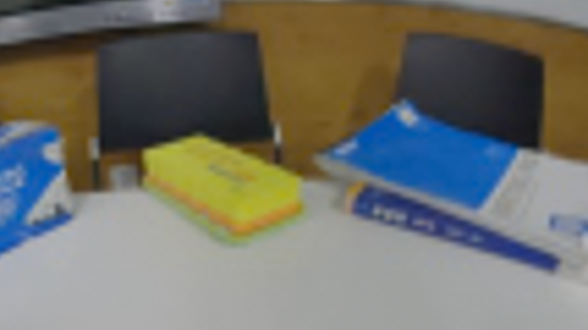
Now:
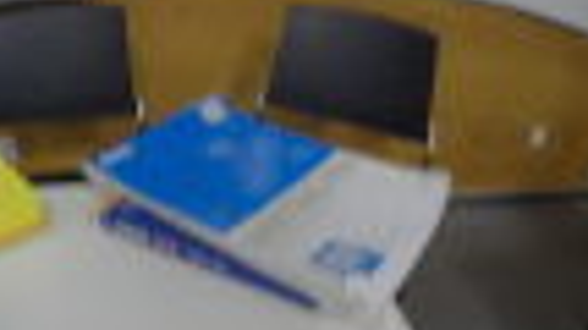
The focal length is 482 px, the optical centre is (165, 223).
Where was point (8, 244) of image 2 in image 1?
[266, 228]
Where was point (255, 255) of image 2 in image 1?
[505, 226]
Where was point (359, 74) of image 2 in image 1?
[477, 96]
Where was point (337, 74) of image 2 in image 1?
[457, 97]
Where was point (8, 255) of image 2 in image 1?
[269, 238]
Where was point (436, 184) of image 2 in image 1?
out of view
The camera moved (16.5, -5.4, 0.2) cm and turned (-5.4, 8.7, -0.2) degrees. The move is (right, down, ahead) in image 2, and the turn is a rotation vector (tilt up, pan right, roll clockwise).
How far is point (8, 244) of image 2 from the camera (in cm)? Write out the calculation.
Match in image 1: (266, 228)
Lens distortion: too large to triangulate
Estimated depth ≈ 41.5 cm
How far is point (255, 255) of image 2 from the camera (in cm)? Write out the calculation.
Match in image 1: (505, 226)
Lens distortion: too large to triangulate
Estimated depth ≈ 36.4 cm
